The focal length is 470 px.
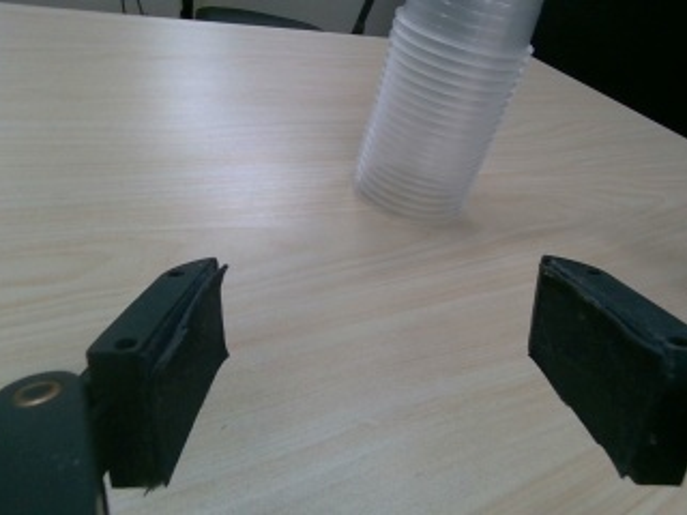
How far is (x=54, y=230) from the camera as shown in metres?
0.201

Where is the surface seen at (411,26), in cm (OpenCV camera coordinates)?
(3.2, -11.0, 22.1)

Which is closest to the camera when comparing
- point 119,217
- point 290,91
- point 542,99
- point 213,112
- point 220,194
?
point 119,217

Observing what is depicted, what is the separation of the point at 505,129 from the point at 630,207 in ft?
0.406

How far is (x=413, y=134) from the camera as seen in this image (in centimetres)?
24.2

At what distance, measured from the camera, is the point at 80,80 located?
1.034ft

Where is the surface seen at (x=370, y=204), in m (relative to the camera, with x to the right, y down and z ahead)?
(0.016, -0.031, 0.274)

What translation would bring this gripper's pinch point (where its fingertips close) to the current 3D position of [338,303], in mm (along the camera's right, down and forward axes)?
(-9, 13, 93)

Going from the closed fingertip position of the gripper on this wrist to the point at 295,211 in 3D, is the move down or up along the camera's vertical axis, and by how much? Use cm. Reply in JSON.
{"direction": "up", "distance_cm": 3.3}

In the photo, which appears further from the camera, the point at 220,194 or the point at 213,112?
the point at 213,112

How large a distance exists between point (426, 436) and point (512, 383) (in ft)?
0.166

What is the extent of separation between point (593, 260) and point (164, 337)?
277 millimetres

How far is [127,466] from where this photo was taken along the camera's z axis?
6.9 centimetres

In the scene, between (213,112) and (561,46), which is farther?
(561,46)

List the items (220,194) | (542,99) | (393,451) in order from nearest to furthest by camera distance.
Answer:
(393,451)
(220,194)
(542,99)

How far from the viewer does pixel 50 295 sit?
17.5 centimetres

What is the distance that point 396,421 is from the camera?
0.549 feet

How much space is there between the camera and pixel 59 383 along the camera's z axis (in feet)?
0.210

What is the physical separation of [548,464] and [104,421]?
15.7 centimetres

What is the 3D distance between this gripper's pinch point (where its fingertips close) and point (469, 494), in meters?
0.087

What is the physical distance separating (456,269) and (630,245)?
142 millimetres

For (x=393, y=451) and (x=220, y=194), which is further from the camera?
(x=220, y=194)

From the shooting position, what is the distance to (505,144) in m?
0.393

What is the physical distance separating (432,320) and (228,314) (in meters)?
0.090

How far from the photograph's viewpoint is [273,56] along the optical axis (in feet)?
1.433

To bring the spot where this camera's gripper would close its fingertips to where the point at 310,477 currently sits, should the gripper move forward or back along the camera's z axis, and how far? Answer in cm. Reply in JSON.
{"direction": "forward", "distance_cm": 3.2}

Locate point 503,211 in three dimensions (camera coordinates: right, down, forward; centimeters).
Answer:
(10.3, -3.0, 30.4)
